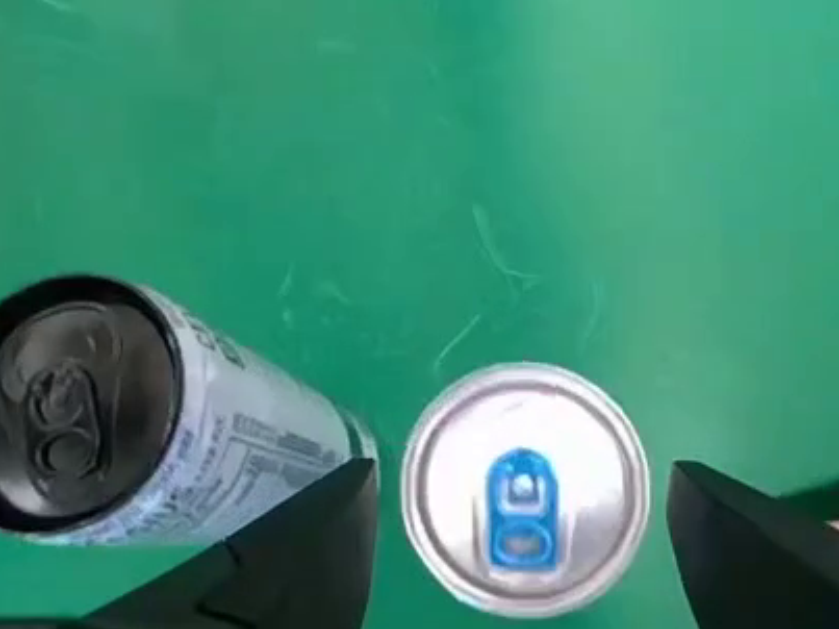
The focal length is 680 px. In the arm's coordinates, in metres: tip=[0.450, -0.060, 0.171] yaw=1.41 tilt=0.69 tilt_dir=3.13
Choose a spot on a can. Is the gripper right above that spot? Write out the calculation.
Can: pixel (523, 471)
Where the gripper would land: (533, 509)
Gap right in the image ≈ -0.002 m
Gap up in the image ≈ 0.008 m
Image right, in the arm's axes = (cos(yaw), sin(yaw)) = (cos(1.41), sin(1.41)) = (0.160, 0.987)
Image up, in the arm's axes = (-sin(yaw), cos(yaw)) = (-0.987, 0.160)
Move = gap right * image right + gap up * image up = -0.002 * (0.160, 0.987) + 0.008 * (-0.987, 0.160) = (-0.008, -0.001) m
New position = tip + move = (0.450, -0.060) + (-0.008, -0.001) = (0.442, -0.061) m
Length of the move = sqrt((-0.008)^2 + (-0.001)^2) = 0.008 m
Lined up (within 0.02 m)? 0.008 < 0.02, so yes
